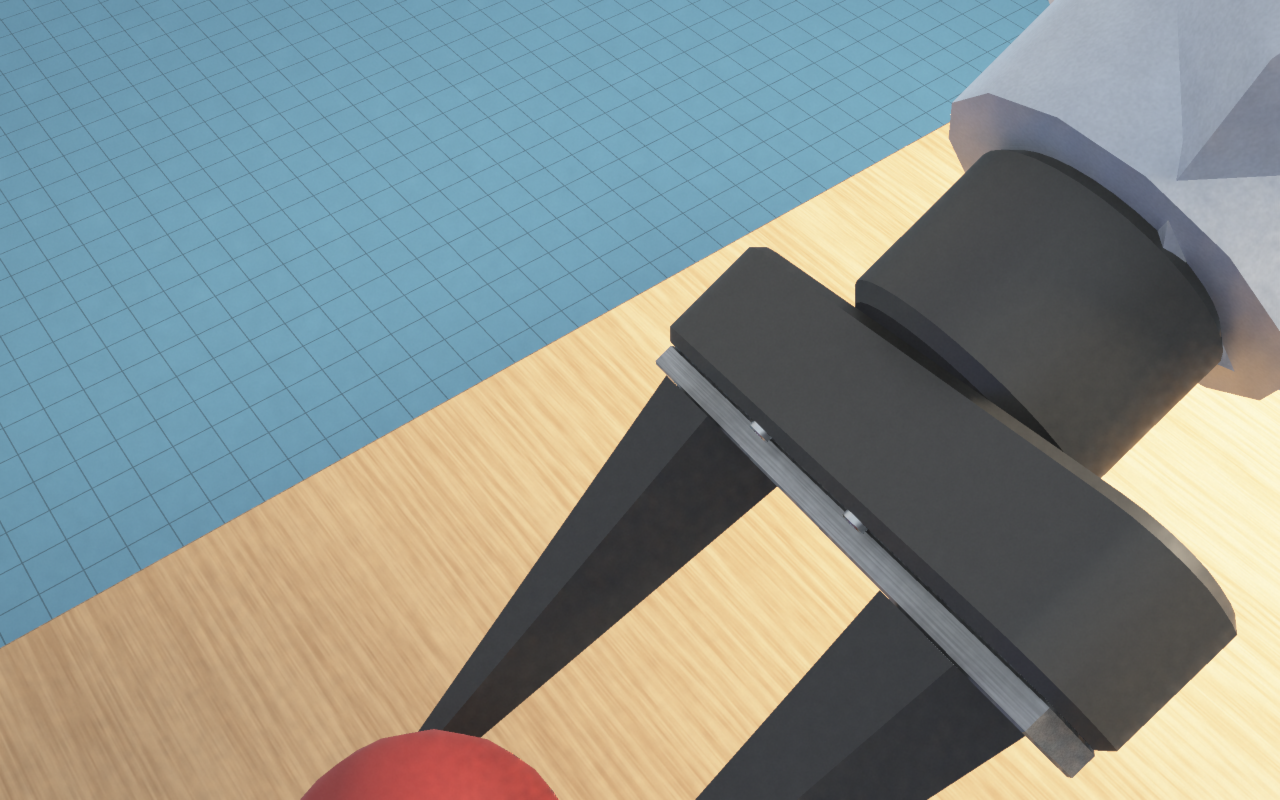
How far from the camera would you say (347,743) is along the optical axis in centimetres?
37.8

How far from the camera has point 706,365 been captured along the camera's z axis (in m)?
0.253

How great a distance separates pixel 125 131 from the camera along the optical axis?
59.75 inches

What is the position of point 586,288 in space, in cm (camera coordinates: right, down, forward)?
(-6.1, -12.7, 135.4)

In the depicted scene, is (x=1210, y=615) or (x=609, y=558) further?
(x=609, y=558)

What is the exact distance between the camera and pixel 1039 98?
205 millimetres

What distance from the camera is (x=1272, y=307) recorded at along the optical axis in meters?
0.195

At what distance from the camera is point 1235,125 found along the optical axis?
0.182 m

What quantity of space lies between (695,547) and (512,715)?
14.9 cm

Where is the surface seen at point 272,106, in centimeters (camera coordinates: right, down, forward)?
(-48.0, -38.3, 155.5)

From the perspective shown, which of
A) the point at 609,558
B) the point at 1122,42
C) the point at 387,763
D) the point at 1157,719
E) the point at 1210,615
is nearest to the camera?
the point at 1210,615

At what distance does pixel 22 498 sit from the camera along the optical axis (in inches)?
45.72

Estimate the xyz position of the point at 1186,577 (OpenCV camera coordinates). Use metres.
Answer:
(0.079, 0.026, 0.172)

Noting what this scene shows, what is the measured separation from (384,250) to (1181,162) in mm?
1266

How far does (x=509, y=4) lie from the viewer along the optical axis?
5.616 feet

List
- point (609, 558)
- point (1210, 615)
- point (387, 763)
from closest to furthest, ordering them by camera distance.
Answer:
1. point (1210, 615)
2. point (387, 763)
3. point (609, 558)

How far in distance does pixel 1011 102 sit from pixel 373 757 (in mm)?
169

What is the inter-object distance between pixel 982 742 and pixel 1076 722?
24 millimetres

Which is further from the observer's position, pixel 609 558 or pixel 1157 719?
pixel 1157 719

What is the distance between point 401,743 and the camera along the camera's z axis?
231 mm

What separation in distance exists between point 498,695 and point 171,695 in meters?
0.178

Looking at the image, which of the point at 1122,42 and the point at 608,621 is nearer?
the point at 1122,42

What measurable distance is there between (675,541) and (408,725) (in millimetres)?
163
